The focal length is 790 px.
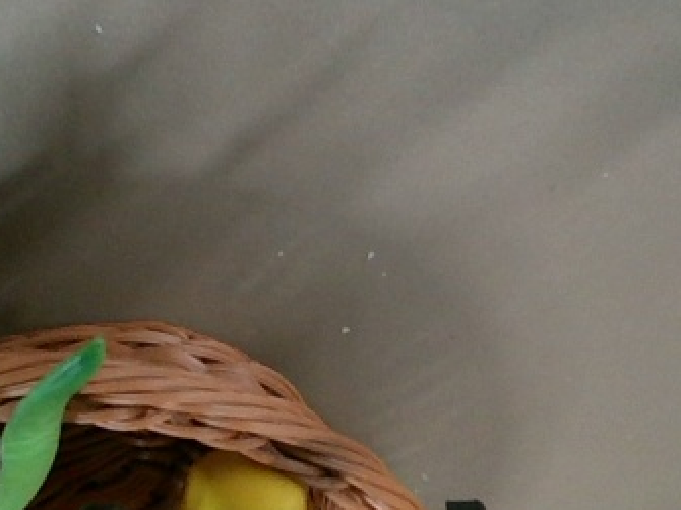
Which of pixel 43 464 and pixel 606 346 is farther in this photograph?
pixel 606 346

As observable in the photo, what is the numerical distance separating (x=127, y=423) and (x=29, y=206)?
8.1cm

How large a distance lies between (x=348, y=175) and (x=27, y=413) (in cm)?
11.8

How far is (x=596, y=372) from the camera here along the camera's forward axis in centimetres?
29.4

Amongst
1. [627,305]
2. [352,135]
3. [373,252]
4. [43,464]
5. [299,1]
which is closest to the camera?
[43,464]

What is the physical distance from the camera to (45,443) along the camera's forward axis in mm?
168

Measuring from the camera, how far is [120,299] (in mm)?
248

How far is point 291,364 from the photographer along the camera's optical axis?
0.270m

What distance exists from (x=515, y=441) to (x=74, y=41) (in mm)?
213

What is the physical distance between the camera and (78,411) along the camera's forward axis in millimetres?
181

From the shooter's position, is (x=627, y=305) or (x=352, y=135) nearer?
(x=352, y=135)

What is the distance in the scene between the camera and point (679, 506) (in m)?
0.339

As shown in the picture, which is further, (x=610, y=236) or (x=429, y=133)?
(x=610, y=236)

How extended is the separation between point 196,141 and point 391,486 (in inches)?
4.38

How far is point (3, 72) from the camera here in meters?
0.209

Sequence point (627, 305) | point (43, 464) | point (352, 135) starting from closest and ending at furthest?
point (43, 464)
point (352, 135)
point (627, 305)

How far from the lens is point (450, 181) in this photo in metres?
0.246

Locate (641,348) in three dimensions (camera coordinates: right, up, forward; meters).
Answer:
(0.111, -0.035, 0.292)

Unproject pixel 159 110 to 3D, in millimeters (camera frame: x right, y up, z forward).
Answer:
(-51, 41, 221)

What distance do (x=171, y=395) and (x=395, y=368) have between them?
0.363 ft

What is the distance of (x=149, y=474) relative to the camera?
0.267 meters

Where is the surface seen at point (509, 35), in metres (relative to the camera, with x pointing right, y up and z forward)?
(0.049, 0.063, 0.226)

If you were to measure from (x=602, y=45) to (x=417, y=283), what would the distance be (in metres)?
0.093
